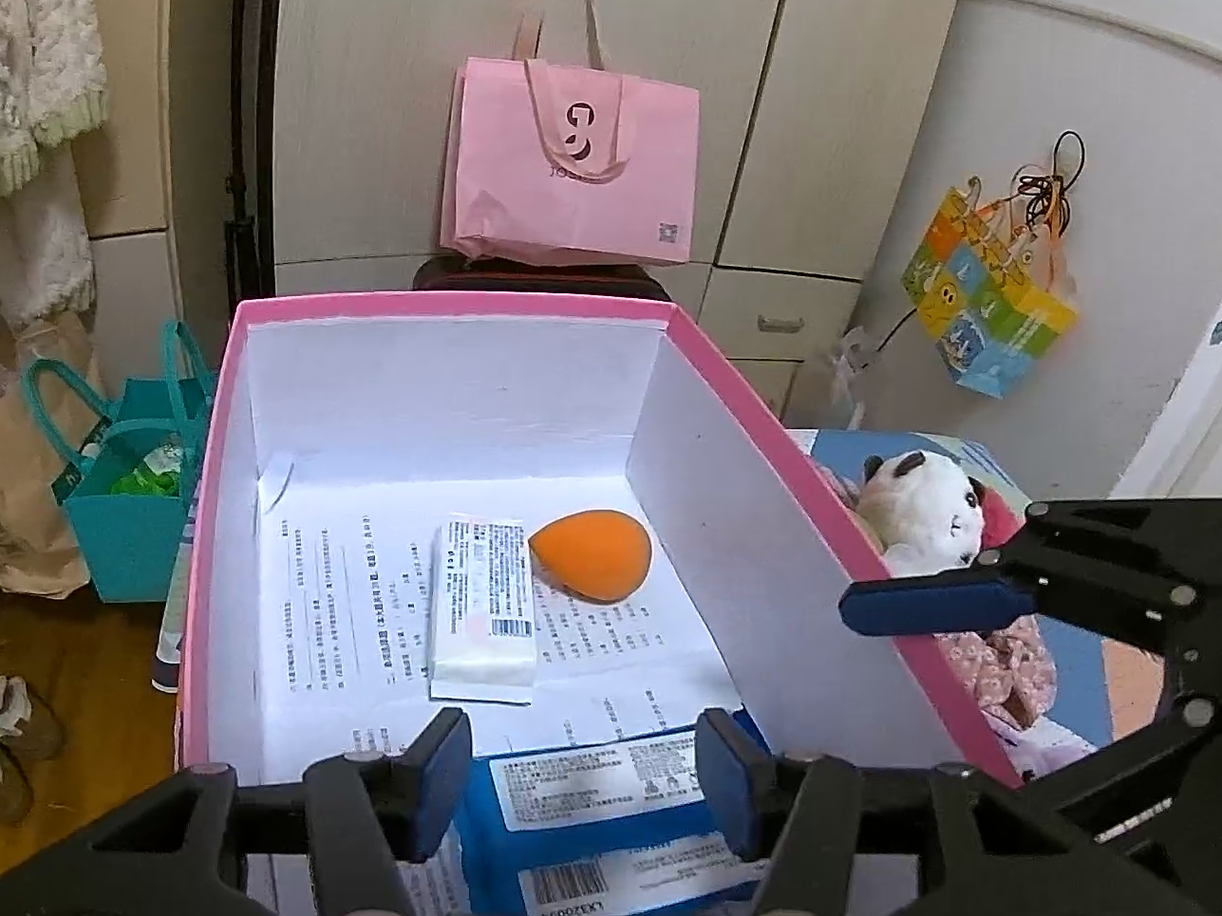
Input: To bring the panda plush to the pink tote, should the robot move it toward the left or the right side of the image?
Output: Left
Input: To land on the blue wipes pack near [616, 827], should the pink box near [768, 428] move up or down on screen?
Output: Down
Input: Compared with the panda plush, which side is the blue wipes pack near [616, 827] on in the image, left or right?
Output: Left
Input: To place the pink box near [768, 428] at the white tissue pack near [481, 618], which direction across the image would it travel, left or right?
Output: Left
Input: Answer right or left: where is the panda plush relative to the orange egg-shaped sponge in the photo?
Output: Right
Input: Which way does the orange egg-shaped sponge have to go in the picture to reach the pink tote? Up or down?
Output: Up
